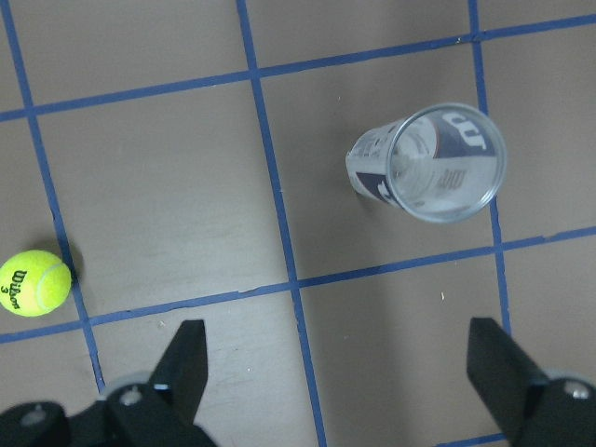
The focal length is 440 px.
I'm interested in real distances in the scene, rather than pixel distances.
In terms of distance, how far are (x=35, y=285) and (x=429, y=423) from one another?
466mm

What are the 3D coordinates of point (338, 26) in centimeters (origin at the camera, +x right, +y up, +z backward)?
(3.5, 20.6, -46.0)

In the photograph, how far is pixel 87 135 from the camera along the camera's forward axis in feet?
1.51

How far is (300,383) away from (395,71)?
37.1 cm

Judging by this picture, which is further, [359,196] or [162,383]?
[359,196]

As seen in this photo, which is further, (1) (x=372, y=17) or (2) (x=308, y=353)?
(2) (x=308, y=353)

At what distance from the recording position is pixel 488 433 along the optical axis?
53.7cm

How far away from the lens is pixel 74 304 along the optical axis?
1.597ft

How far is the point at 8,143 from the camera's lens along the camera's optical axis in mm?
458

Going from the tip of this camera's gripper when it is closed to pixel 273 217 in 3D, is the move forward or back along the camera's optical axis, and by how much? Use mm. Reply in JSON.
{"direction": "forward", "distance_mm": 326}

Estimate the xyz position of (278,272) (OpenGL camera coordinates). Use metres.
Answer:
(-0.030, -0.058, -0.494)

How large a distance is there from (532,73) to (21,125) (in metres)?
0.55

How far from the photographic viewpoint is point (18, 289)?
417 millimetres

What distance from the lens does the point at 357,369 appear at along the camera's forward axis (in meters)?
0.52

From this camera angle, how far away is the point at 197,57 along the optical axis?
0.46 m

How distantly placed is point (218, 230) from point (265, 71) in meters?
0.18

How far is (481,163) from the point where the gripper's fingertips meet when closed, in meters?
0.20

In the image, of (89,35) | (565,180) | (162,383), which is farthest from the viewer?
(565,180)

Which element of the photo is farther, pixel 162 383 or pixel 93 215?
pixel 93 215

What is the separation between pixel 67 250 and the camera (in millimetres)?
477

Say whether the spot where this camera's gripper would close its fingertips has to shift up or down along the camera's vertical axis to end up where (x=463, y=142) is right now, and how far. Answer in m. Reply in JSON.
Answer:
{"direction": "up", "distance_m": 0.098}

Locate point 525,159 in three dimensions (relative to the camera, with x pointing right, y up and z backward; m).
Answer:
(0.248, 0.070, -0.491)

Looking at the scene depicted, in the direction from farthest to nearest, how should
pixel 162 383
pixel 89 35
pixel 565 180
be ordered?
pixel 565 180 > pixel 89 35 > pixel 162 383

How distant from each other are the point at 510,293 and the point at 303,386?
0.27 meters

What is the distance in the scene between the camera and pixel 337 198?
48.6 cm

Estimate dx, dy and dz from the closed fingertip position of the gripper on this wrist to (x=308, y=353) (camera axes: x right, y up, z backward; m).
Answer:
(-0.008, -0.116, -0.351)

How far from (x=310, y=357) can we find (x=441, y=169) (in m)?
0.27
